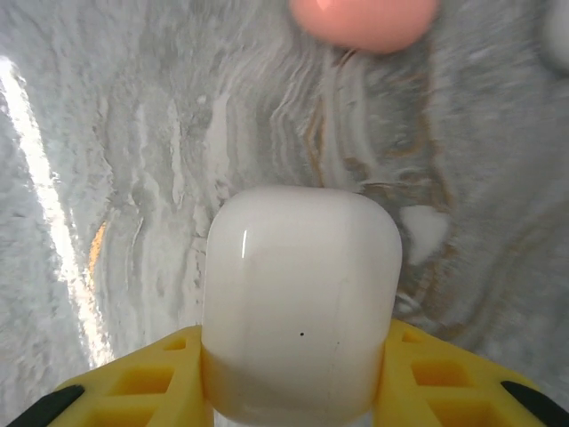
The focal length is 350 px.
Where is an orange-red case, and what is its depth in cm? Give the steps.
Position in the image: (365, 18)
Opposite edges: (302, 26), (428, 26)
Size in pixels = 428 - 302 = 126 px
Physical size ~ 3.8 cm
Distance from the camera = focal length * physical size / size in pixels = 350 * 3.8 / 126 = 10.6 cm
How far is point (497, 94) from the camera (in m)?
0.124
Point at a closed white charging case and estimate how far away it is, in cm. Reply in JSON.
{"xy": [301, 312], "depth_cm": 7.2}
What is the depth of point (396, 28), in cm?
9.9
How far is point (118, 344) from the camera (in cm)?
11.6
